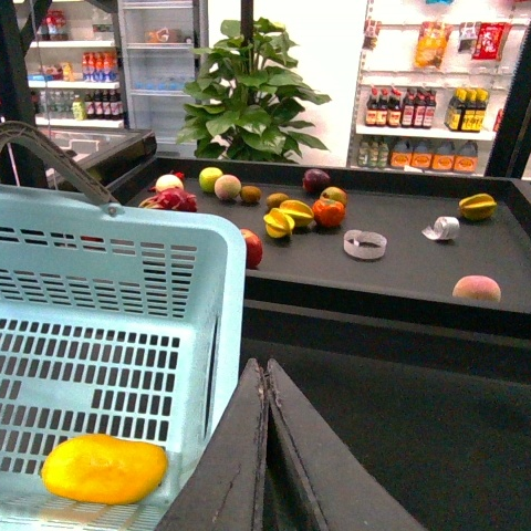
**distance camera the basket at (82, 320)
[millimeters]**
558 mm

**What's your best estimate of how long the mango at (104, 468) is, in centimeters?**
12 cm

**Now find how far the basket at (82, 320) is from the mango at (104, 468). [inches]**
8 in

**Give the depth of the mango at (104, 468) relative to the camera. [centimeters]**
43 cm

